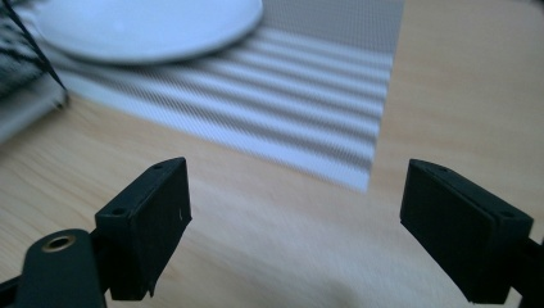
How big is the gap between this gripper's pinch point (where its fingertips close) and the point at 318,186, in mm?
50

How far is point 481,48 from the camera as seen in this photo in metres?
0.269

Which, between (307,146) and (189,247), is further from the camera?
(307,146)

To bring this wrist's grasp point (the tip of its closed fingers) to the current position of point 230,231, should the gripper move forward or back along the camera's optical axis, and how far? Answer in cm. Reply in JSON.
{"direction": "forward", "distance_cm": 2.7}

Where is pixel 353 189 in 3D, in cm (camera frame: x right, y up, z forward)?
(4.6, -2.0, 15.7)

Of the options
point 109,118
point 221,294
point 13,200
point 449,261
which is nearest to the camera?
point 449,261

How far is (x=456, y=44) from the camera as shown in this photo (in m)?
0.271

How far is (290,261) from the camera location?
0.428 feet

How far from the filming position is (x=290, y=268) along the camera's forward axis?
5.05 inches

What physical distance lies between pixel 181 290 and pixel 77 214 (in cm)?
6.9

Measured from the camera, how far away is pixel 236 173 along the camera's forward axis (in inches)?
6.36

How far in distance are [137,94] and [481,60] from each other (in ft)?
0.977

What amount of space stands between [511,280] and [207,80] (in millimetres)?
205

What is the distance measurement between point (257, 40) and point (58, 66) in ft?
0.545

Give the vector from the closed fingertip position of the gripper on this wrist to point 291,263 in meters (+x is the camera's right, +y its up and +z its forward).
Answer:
(0.001, -0.045, 0.018)

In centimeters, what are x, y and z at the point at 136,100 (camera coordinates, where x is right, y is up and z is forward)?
(-9.7, 3.8, 19.9)

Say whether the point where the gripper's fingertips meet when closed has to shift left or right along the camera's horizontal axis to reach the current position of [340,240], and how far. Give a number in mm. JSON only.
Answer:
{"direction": "right", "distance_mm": 25}

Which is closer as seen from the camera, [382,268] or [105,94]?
[382,268]

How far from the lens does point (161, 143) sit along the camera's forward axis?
0.175 m

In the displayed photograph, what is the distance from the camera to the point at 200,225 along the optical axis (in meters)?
0.141

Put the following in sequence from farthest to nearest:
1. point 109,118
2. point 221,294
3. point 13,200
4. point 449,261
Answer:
point 109,118, point 13,200, point 221,294, point 449,261

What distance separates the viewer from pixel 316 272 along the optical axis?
0.418 feet

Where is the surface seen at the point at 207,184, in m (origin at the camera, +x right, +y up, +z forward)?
(-0.036, -0.017, 0.156)

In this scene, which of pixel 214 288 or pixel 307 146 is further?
pixel 307 146

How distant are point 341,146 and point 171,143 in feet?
0.354

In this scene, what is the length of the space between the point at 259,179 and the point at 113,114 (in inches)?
4.45

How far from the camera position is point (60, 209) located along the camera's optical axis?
143mm
